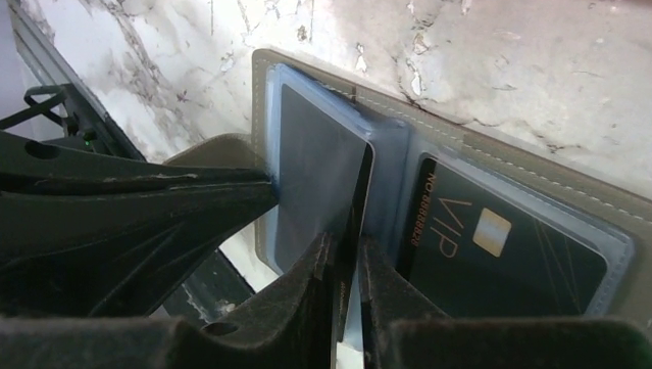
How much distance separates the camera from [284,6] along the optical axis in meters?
0.164

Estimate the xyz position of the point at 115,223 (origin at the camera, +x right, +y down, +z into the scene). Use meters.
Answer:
(-0.065, 0.012, 0.144)

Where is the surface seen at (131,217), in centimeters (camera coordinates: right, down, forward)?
(-6.2, 1.1, 14.8)

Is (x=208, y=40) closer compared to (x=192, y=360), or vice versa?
(x=192, y=360)

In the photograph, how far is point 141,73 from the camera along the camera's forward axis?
289 mm

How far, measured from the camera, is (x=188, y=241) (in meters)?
0.177

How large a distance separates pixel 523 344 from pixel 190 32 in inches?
8.92

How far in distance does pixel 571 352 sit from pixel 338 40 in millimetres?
132

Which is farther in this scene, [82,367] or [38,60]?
[38,60]

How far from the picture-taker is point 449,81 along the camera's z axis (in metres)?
0.119

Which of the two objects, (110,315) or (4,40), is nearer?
(110,315)

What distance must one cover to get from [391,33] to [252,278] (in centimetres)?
16.3

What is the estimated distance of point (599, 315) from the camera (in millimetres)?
100

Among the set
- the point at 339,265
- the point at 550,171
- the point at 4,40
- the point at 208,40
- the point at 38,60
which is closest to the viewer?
the point at 550,171

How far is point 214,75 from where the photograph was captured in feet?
0.711

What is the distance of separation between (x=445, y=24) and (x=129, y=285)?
0.472ft

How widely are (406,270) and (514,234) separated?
0.044 metres

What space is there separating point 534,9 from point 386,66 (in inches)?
1.88

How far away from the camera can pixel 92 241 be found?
13.9 centimetres

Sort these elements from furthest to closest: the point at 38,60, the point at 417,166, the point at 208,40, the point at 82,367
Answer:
the point at 38,60 > the point at 208,40 > the point at 417,166 > the point at 82,367

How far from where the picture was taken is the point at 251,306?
0.087 m

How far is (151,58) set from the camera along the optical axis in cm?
26.9

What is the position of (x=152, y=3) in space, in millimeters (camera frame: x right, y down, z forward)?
(-94, -99, 249)
